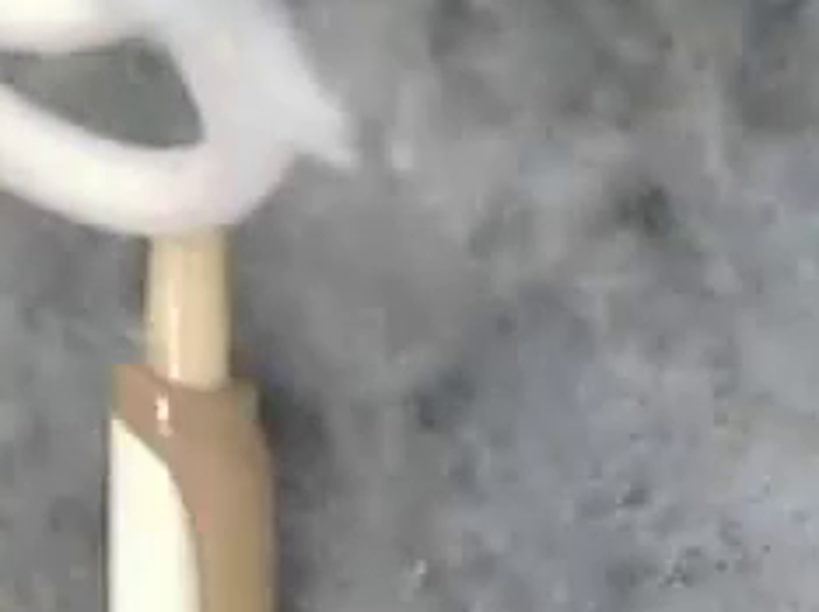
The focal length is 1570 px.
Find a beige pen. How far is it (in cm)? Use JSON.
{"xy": [190, 463], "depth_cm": 11.9}
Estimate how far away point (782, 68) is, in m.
0.123
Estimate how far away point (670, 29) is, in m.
0.122
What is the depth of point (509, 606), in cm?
12.8
